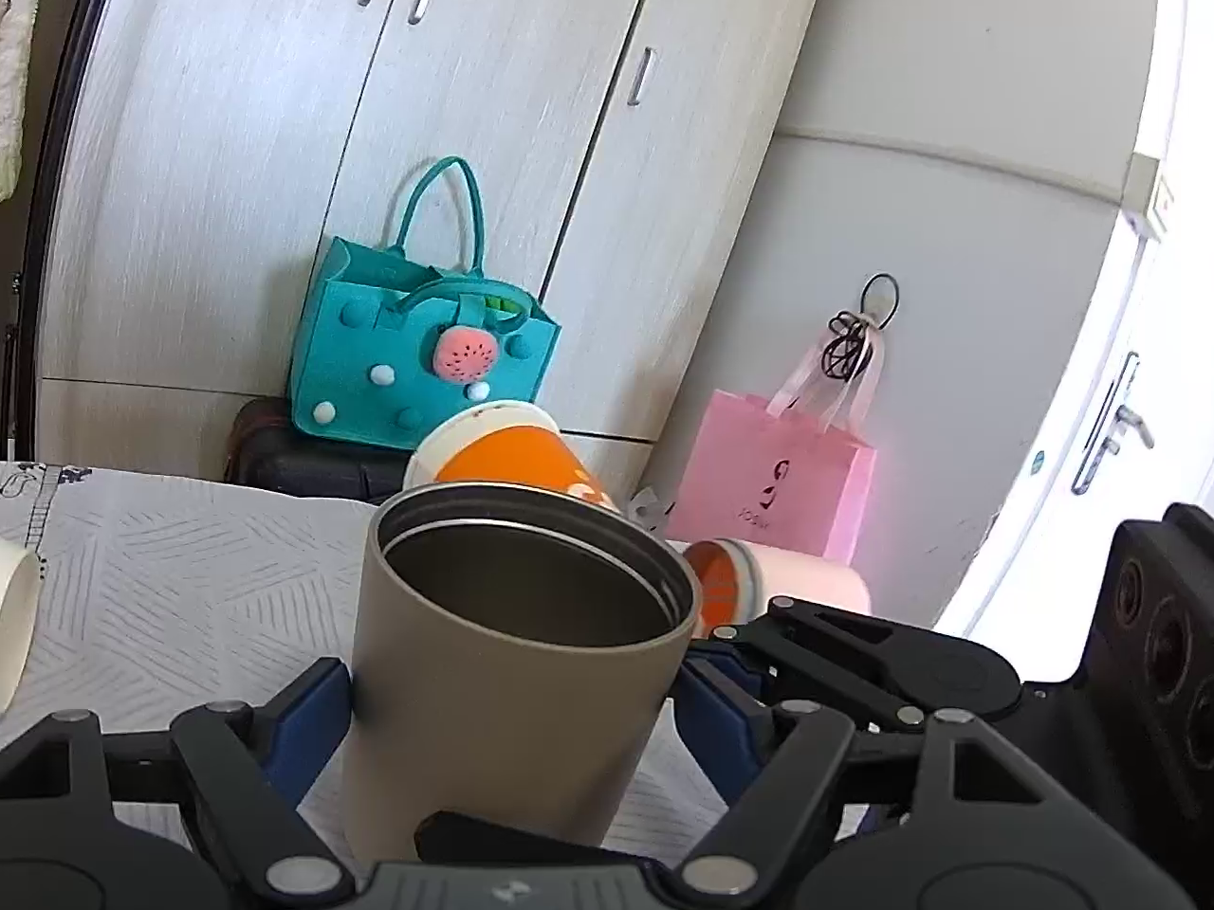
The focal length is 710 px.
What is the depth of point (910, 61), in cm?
82.2
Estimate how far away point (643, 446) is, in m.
1.297
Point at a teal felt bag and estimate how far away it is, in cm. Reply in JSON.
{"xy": [400, 346], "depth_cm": 76.7}
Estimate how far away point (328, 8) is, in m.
0.691
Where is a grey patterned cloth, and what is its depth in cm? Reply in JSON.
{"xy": [178, 593], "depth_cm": 25.5}
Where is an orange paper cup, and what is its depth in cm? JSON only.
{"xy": [505, 440], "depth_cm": 31.6}
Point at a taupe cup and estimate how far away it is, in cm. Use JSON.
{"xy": [500, 637], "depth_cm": 11.6}
